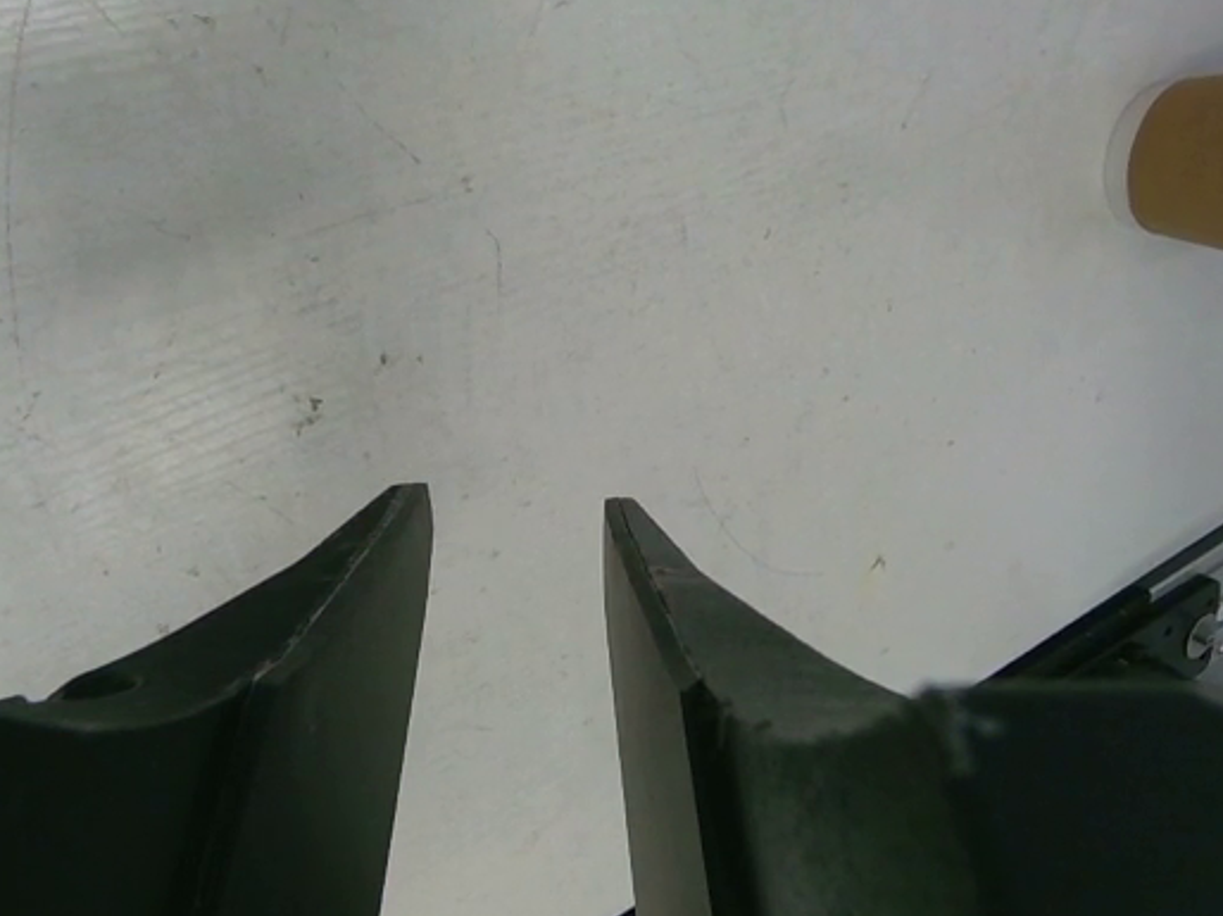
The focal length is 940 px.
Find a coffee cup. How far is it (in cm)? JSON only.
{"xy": [1217, 165], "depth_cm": 36.0}
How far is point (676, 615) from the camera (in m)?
0.094
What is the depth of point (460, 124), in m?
0.268
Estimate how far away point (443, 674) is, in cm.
32.0
